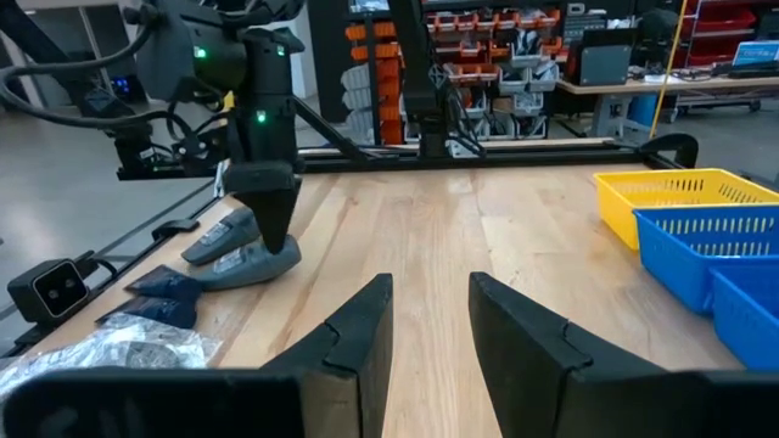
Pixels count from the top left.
Along the gripper's pointing direction, would the blue tray located at (734, 243) lie beyond a 0.2 m advance?

Yes.

So is the blue tray located at (734, 243) left of the fingers, or right of them? Reply in plain English.

The blue tray located at (734, 243) is positioned to the gripper's right.

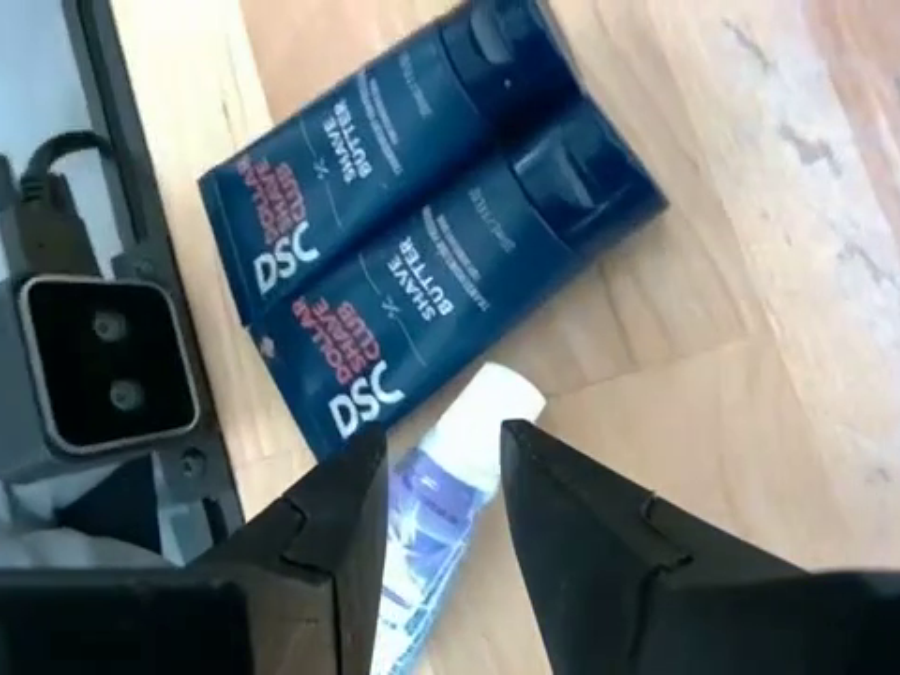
Along the gripper's pointing direction, would the navy packet located at (374, 336) lie beyond a 0.01 m advance?

Yes.

So is the white cap left of the fingers, or right of them? Reply in plain English.

The white cap is positioned to the gripper's right.

